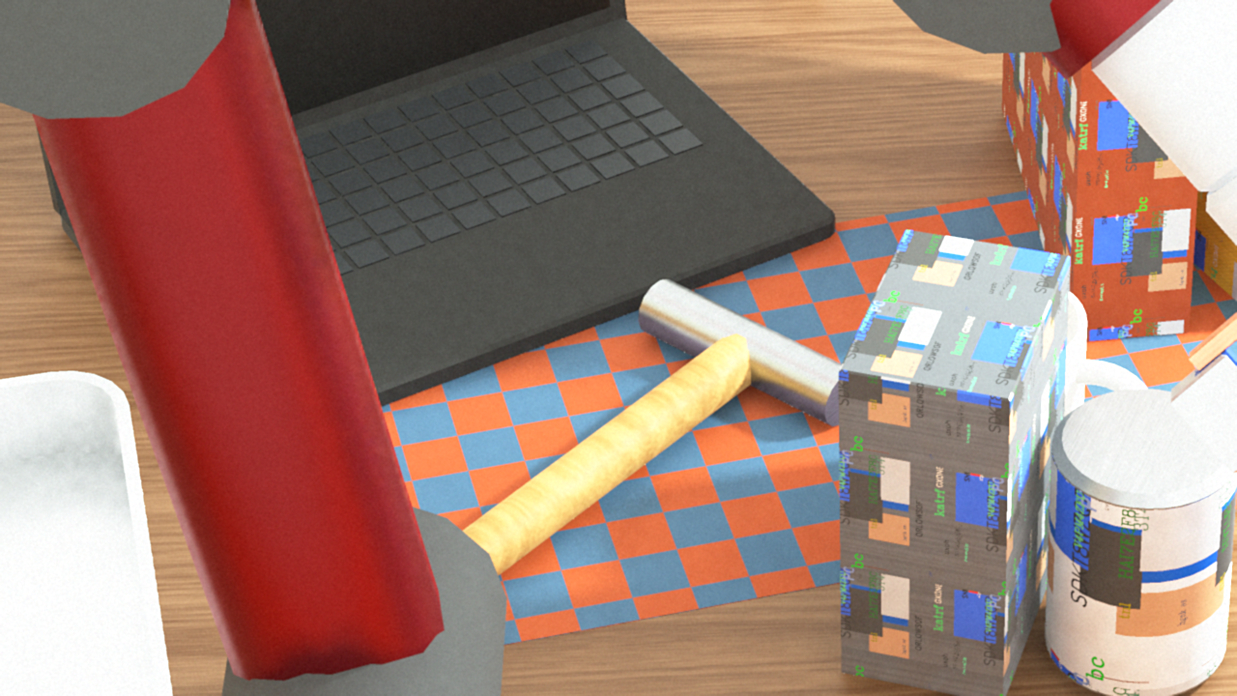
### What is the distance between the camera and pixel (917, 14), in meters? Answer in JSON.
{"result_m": 1.21}

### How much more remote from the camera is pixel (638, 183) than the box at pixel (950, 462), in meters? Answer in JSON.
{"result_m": 0.35}

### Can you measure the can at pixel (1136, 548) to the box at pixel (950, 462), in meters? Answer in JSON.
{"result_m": 0.08}

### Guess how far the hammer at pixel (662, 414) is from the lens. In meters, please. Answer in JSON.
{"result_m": 1.68}

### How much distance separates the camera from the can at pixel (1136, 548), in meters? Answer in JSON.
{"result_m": 1.50}

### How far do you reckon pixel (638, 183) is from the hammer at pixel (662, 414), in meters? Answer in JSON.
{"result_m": 0.19}

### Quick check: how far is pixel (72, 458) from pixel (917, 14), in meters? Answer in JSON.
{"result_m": 0.62}

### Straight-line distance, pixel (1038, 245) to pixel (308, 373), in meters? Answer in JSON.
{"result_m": 0.68}

